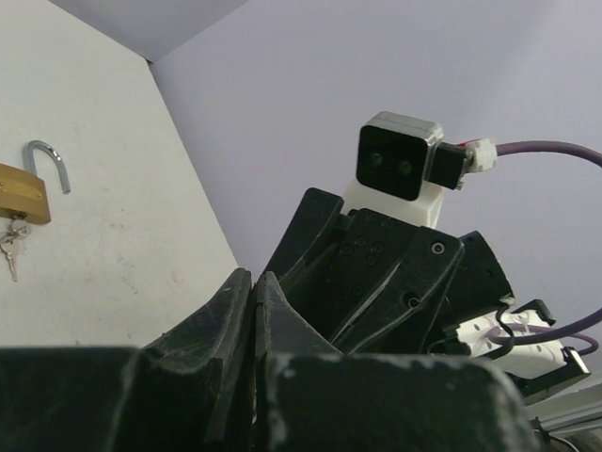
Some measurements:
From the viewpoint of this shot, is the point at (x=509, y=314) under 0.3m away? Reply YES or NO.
NO.
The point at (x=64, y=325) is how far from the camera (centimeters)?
38.1cm.
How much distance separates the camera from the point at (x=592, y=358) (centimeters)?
85.5cm.
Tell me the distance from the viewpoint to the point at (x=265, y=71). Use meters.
0.891m.
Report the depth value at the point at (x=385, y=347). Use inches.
8.0in.
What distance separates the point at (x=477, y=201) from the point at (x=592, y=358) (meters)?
0.391m.
